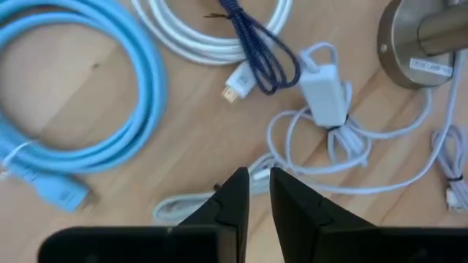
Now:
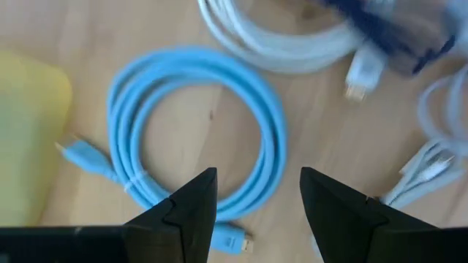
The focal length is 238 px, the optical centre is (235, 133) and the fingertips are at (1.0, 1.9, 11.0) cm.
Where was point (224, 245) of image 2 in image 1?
[58, 197]
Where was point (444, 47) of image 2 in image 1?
[292, 81]
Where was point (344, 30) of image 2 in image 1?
[236, 44]
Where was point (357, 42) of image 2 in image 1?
[243, 57]
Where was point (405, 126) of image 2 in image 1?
[257, 136]
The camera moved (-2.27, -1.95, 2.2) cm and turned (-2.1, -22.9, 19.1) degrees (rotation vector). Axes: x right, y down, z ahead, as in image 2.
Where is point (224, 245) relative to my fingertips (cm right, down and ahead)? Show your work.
In image 1: (58, 197)
Lens distortion: small
Without the rotation = (58, 197) rotated by (2.1, 22.9, -19.1) degrees = (199, 209)
Shift in y = 209 - 245 = -36 px
Pixels from centre = 209 - 133 = 76 px
Depth = (focal length * move down - pixels from centre * move ahead) / shift = (238 * (-1.95) - 76 * 2.2) / (-36) = (-464.1 - 167.2) / (-36) = -631.3 / (-36) = 17.5 cm
Right of the camera = (x - centre x) * depth / focal length = (224 - 235) * 17.5 / 238 = -0.8 cm
Down from the camera = (y - centre y) * depth / focal length = (245 - 133) * 17.5 / 238 = 8.2 cm
From the fingertips = (right, down, depth) - fingertips = (-0.8, 8.2, 17.5) - (1.0, 1.9, 11.0) = (-1.8, 6.3, 6.5) cm
Between the fingers? no
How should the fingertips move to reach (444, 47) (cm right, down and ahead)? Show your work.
In image 1: (292, 81)
Lens distortion: small
Without the rotation = (292, 81) rotated by (2.1, 22.9, -19.1) degrees = (381, 24)
Shift in x = 381 - 444 = -63 px
Pixels from centre = 381 - 235 = 146 px
Depth = (focal length * move right - pixels from centre * move ahead) / shift = (238 * (-2.27) - 146 * 2.2) / (-63) = (-540.26 - 321.2) / (-63) = -861.46 / (-63) = 13.7 cm
Right of the camera ~ 12.2 cm
Down from the camera ~ -5.1 cm
From the fingertips = (right, down, depth) - fingertips = (12.2, -5.1, 13.7) - (1.0, 1.9, 11.0) = (11.2, -7.0, 2.7) cm
Between the fingers? no
